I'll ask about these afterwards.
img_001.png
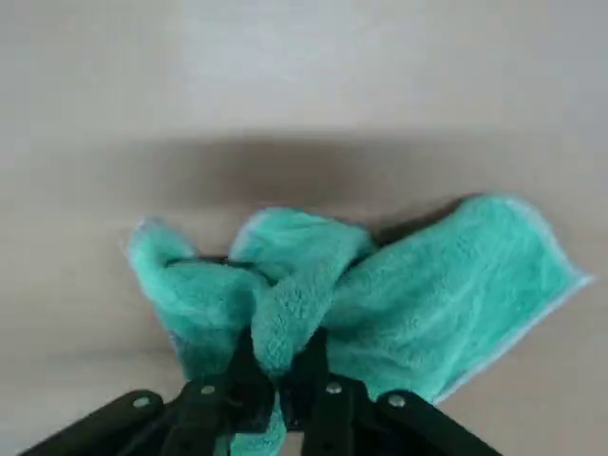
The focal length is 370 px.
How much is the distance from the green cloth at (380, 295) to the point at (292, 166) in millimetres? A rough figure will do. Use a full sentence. Measured in 3D, the distance from the green cloth at (380, 295) to the point at (292, 166) is 64 mm.
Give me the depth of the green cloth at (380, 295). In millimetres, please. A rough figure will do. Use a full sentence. From the look of it, the green cloth at (380, 295) is 149 mm from the camera.
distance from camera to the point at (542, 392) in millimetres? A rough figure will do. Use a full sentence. In this image, the depth of the point at (542, 392) is roughly 196 mm.
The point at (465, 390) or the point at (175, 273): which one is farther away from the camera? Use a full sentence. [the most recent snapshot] When the point at (465, 390) and the point at (175, 273) are compared by camera distance, the farther is the point at (465, 390).
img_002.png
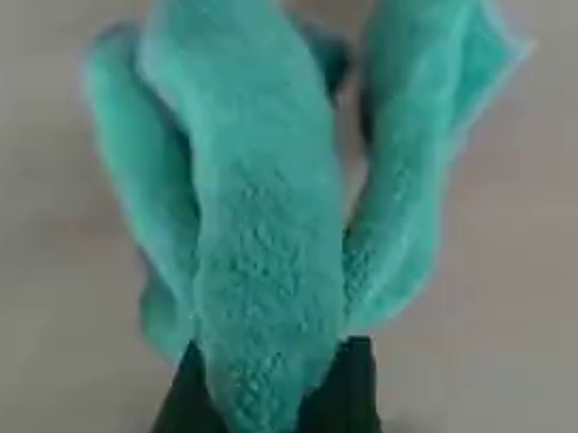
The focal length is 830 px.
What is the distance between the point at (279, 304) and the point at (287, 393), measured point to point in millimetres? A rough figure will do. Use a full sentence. The distance of the point at (279, 304) from the point at (287, 393) is about 13 mm.
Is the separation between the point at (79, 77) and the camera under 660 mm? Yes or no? Yes
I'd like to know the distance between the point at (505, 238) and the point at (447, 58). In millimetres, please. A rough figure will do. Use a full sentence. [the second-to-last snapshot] distance from the point at (505, 238) to the point at (447, 58) is roughly 79 mm
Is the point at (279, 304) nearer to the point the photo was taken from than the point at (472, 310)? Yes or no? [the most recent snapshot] Yes
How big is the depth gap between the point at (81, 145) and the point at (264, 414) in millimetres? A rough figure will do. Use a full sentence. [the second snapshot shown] The point at (81, 145) is more remote from the camera than the point at (264, 414) by 209 mm.
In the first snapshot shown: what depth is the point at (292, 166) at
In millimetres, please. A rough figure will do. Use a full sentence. From the lens, the point at (292, 166) is about 154 mm away.
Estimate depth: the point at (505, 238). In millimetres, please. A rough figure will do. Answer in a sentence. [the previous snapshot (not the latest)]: The distance between the camera and the point at (505, 238) comes out to 159 mm.
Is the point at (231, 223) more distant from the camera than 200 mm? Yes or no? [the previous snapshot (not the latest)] No
